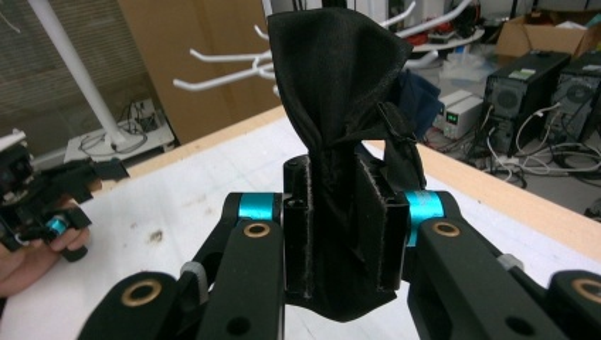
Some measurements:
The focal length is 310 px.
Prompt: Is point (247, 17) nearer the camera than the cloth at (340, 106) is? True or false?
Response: false

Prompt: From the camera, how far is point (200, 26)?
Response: 1693 millimetres

